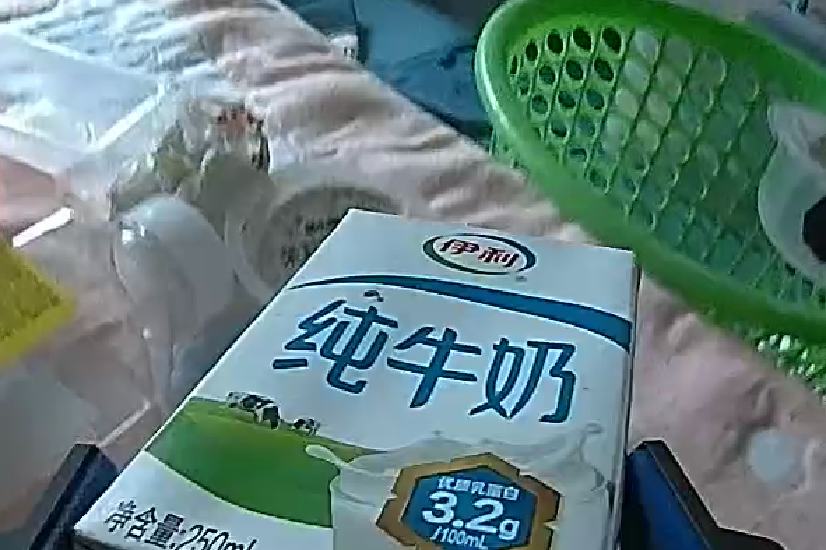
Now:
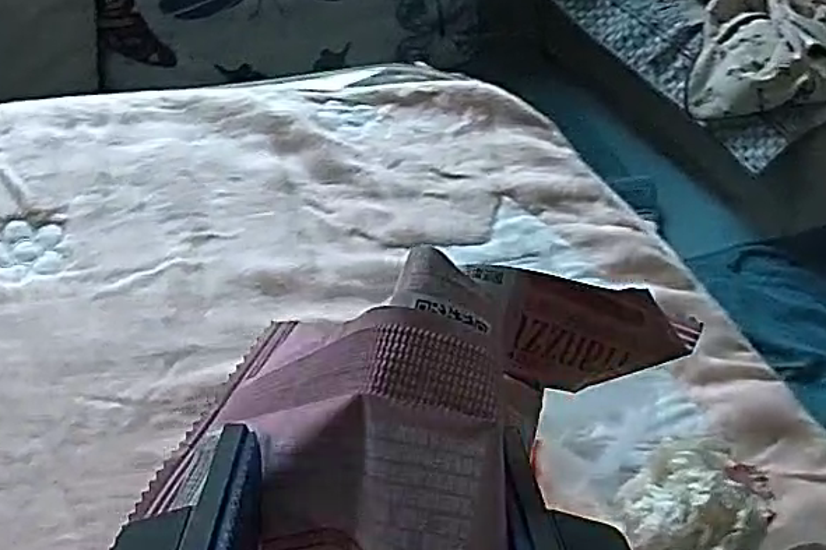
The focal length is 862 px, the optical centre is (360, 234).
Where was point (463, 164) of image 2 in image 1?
out of view
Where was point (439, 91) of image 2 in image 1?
out of view
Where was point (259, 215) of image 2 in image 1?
out of view
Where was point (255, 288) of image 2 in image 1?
out of view
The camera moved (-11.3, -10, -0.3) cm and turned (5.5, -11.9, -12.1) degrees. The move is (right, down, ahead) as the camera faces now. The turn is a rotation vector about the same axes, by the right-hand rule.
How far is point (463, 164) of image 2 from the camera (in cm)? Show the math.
In image 1: out of view, so can't triangulate
Estimated depth ≈ 50.0 cm
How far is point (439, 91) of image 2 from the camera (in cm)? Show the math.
In image 1: out of view, so can't triangulate
Estimated depth ≈ 55.3 cm
